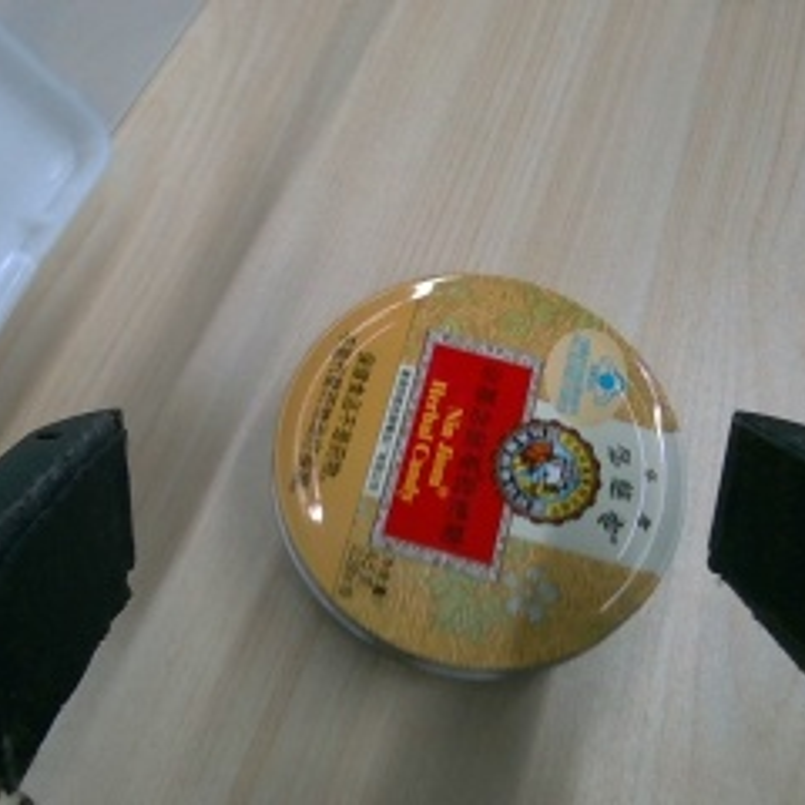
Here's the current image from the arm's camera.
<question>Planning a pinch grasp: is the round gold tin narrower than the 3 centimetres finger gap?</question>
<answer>nope</answer>
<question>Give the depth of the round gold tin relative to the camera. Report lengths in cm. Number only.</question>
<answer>12.3</answer>
